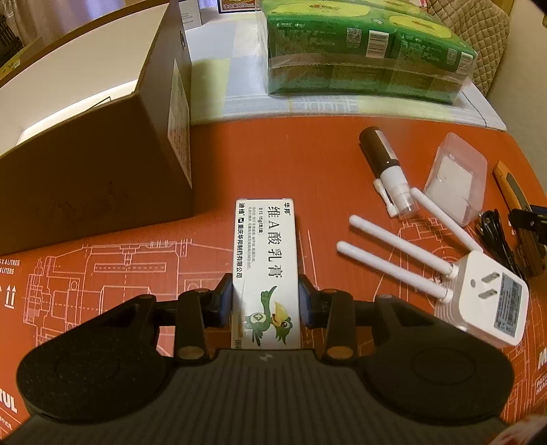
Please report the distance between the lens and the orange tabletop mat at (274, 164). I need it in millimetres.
221

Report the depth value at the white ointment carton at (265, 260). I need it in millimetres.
146

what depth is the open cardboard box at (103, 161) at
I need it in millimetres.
122

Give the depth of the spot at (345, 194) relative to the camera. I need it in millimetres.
205

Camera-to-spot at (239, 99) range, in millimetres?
265

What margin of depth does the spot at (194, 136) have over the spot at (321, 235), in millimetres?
53

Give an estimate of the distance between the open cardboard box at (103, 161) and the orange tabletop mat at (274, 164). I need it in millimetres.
142

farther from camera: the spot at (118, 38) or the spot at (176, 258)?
spot at (118, 38)

